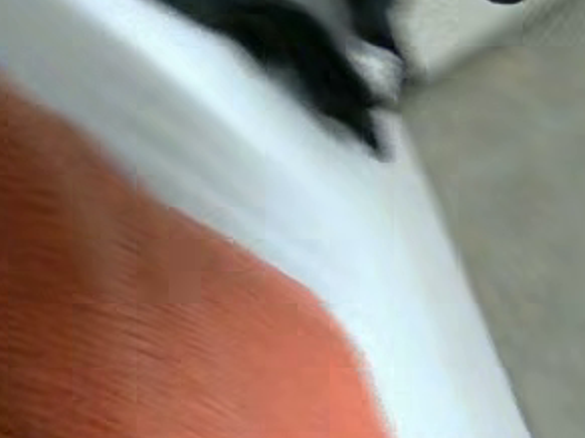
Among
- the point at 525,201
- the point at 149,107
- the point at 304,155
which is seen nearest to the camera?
the point at 149,107

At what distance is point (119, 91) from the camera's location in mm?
345

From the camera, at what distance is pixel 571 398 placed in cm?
67.0

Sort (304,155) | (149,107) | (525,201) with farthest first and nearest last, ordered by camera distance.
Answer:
(525,201) > (304,155) > (149,107)

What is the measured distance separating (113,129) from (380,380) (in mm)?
204

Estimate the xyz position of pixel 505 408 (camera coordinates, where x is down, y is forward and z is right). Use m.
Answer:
(0.156, 0.649, 0.174)

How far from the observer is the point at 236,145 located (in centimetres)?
42.5

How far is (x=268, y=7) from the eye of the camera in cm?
47.7

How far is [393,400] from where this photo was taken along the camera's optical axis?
1.410ft

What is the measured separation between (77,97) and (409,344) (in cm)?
28.2

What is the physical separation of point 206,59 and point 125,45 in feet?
0.270

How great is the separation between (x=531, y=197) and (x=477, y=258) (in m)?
0.077

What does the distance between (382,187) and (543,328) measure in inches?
7.88

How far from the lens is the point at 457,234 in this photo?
806 millimetres

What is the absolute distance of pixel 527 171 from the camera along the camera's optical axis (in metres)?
0.791

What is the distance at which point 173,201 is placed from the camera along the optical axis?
13.17 inches

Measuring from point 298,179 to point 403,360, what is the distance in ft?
0.415

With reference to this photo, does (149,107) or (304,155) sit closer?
(149,107)

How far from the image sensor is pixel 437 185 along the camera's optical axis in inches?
33.26

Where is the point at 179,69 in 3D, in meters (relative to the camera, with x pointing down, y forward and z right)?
(-0.077, 0.413, -0.059)

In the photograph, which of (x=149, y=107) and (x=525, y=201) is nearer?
(x=149, y=107)

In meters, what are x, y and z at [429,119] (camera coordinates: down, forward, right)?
(-0.109, 0.892, 0.150)
